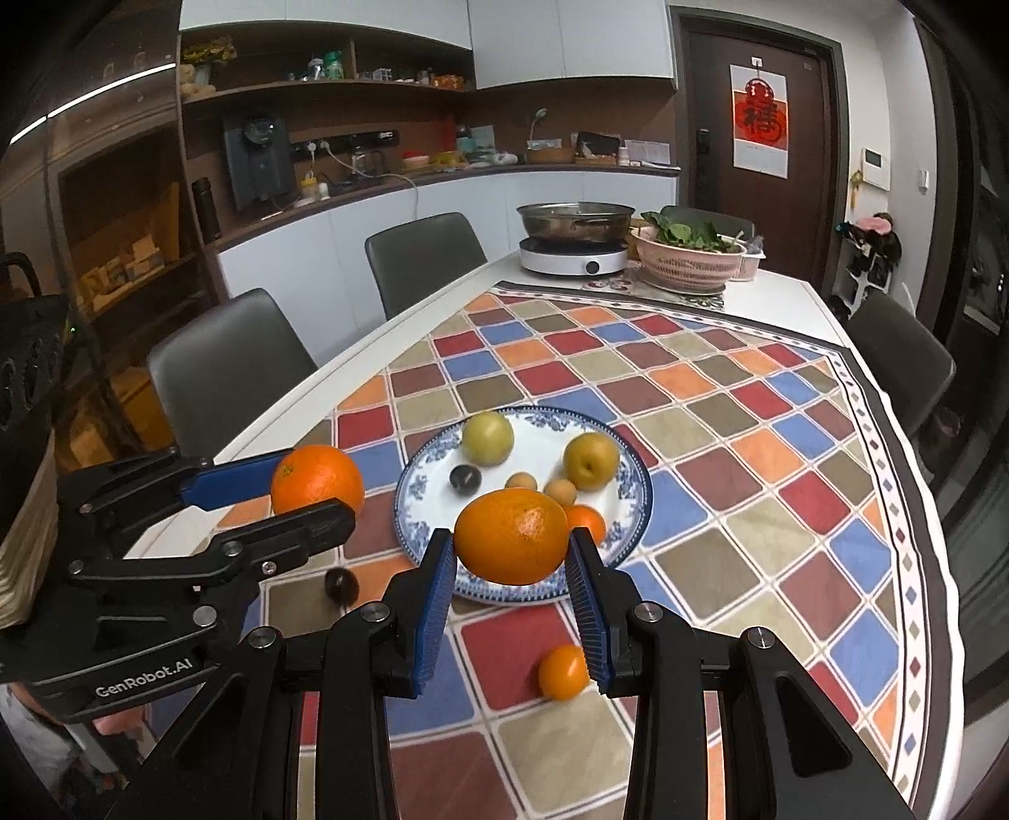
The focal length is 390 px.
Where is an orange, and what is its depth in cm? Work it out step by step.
Pixel: (509, 536)
Endpoints: (453, 536), (567, 536)
Span in pixels = 567 - 453 = 114 px
Physical span ~ 3.4 cm
Distance from the camera = focal length * physical span / span in pixels = 390 * 3.4 / 114 = 11.6 cm
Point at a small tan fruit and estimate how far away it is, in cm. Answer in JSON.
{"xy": [565, 491], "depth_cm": 30.4}
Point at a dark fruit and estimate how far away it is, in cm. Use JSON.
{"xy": [464, 477], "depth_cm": 32.6}
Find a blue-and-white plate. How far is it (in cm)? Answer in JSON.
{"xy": [429, 505], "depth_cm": 32.5}
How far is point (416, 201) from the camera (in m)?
1.260
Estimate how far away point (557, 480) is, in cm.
31.3
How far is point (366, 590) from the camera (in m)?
0.270
